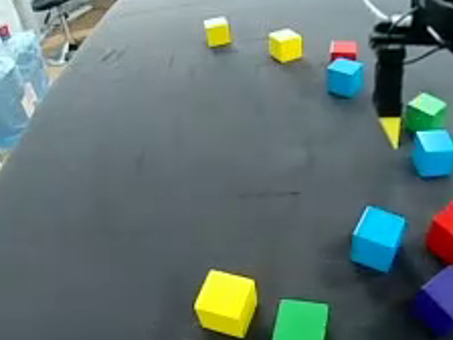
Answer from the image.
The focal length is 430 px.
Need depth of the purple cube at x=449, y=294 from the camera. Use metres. About 0.252 m
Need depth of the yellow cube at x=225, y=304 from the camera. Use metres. About 0.260 m
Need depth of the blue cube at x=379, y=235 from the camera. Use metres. About 0.287 m
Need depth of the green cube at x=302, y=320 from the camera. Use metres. About 0.250 m
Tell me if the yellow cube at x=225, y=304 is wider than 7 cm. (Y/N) N
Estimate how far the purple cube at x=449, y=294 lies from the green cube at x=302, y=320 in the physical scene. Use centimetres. About 9.6 cm
